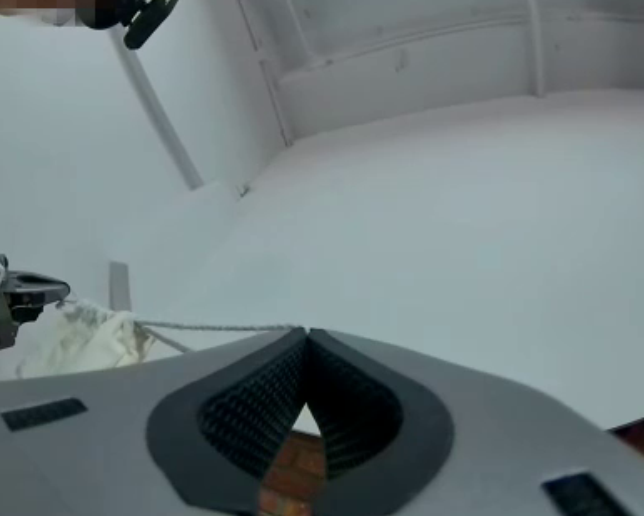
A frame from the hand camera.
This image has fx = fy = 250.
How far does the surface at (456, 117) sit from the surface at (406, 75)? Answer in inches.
About 17.6 inches.
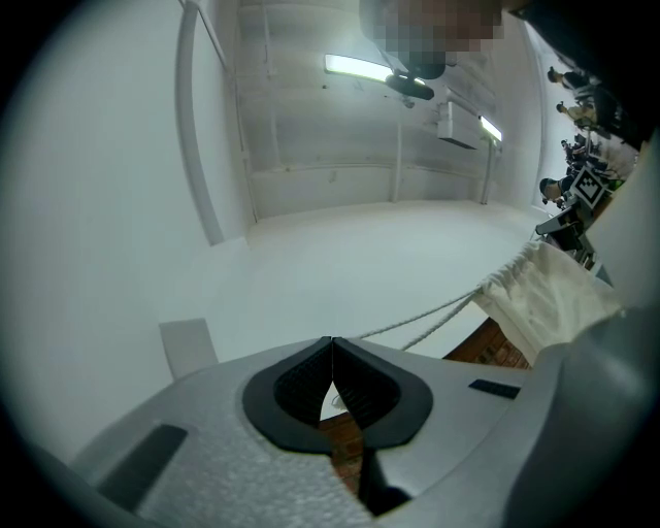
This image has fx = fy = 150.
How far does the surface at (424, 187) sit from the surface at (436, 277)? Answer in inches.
About 84.9 inches.
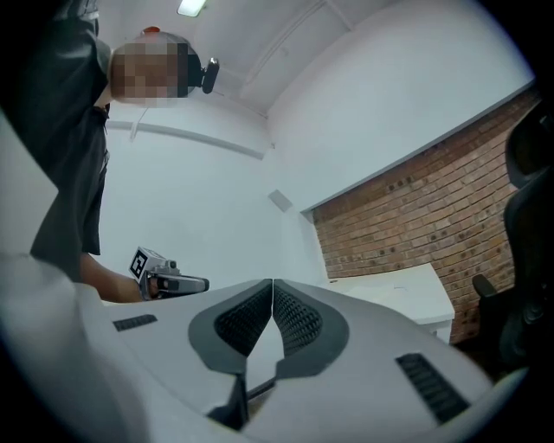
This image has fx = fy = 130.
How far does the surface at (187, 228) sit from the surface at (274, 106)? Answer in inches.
About 79.8 inches.
